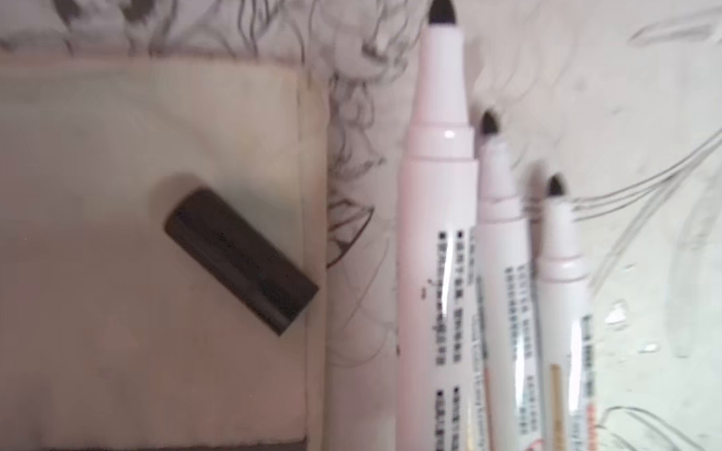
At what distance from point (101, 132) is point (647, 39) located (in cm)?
13.4

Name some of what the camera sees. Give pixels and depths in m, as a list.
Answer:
- pen (433, 272): 0.074 m
- glove (47, 167): 0.115 m

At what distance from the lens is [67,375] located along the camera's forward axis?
119mm

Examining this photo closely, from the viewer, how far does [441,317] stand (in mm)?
74

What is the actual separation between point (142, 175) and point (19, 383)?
5.5 cm

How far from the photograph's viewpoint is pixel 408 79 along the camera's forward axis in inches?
4.53

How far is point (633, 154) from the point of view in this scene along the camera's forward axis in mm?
114

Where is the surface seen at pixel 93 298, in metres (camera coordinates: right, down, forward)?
(-0.061, 0.017, 0.117)

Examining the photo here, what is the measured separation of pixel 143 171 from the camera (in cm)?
11.4

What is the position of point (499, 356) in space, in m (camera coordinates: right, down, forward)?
(0.035, 0.031, 0.109)

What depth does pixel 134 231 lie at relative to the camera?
0.12 m

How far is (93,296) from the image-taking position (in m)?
0.12

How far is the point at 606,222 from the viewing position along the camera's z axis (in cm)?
11.5

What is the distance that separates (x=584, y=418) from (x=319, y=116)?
9.8 cm

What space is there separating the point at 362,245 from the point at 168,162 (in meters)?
0.05
